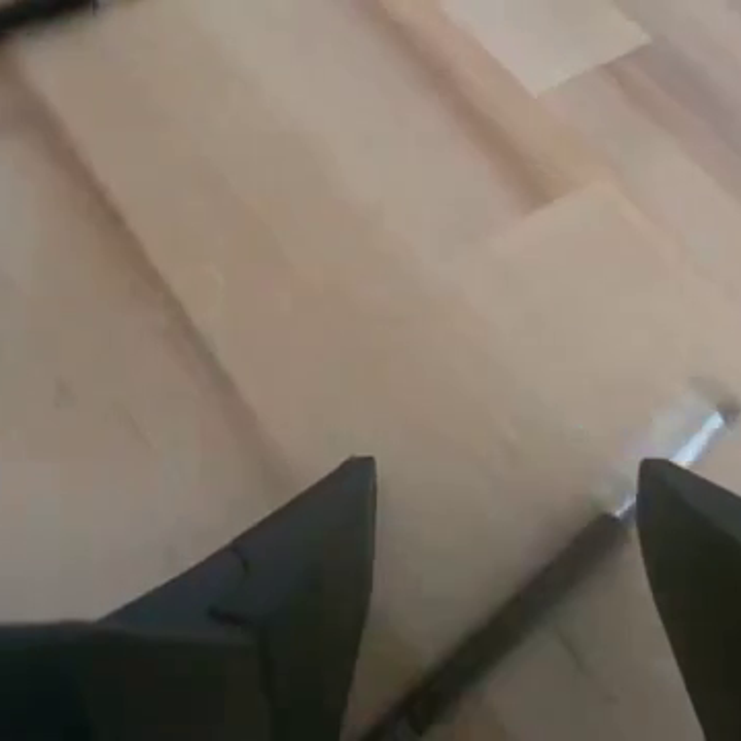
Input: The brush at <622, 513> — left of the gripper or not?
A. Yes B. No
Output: B
